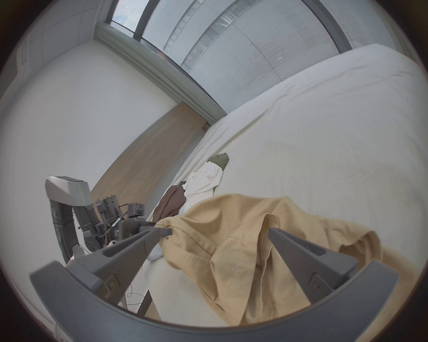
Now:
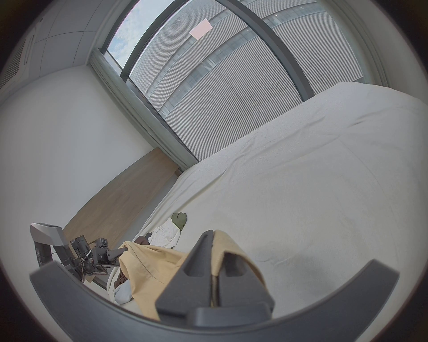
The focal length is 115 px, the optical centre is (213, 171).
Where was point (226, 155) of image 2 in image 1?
[263, 99]
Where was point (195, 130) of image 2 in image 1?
[223, 79]
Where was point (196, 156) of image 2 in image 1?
[224, 109]
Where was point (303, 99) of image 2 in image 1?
[340, 51]
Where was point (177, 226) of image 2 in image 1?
[218, 165]
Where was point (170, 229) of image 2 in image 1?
[210, 169]
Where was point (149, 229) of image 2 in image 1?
[182, 178]
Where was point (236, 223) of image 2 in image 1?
[300, 146]
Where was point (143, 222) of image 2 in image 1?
[174, 173]
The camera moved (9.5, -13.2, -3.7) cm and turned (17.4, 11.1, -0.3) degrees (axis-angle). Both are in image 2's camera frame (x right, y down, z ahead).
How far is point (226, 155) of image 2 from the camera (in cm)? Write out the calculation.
Same point in image 1: (263, 99)
Lens distortion: too large to triangulate
Estimated depth ~ 87.6 cm
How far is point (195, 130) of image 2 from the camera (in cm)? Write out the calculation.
Same point in image 1: (223, 79)
Lens distortion: too large to triangulate
Estimated depth ~ 128.9 cm
